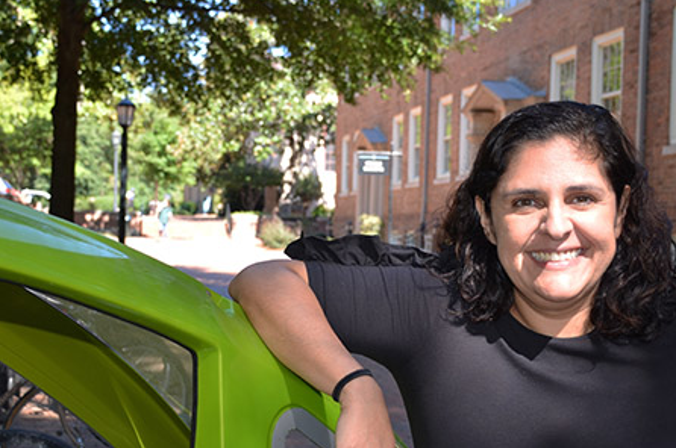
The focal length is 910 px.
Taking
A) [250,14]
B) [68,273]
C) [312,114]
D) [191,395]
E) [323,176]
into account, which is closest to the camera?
[68,273]

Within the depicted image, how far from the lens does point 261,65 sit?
1527 centimetres

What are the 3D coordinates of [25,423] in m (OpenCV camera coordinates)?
(-0.96, 0.61, 2.77)

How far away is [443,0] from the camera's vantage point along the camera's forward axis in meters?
12.6

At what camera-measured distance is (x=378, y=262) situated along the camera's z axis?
6.65 feet

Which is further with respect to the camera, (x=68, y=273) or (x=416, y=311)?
(x=416, y=311)

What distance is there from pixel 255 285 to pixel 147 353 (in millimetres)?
357

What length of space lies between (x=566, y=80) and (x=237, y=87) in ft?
24.1

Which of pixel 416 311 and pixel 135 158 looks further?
pixel 135 158

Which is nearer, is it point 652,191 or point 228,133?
point 652,191

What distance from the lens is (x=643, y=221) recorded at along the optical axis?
202 cm

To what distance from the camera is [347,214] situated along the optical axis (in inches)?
1317

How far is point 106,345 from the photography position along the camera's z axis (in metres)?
2.09

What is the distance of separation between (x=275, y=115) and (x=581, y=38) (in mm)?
22135

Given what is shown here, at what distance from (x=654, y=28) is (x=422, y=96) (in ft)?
36.3

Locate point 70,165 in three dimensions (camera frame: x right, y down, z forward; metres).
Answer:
(-3.62, -0.79, 12.24)

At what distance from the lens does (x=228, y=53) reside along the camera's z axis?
1481 cm

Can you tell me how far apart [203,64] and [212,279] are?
372 cm

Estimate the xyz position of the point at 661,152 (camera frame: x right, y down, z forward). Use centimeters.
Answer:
(546, -121, 1558)

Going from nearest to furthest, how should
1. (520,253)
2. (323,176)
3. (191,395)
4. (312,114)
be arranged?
1. (191,395)
2. (520,253)
3. (312,114)
4. (323,176)

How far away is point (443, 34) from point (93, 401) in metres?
12.5

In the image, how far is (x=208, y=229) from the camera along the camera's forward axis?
3549cm

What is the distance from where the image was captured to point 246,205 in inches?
1782
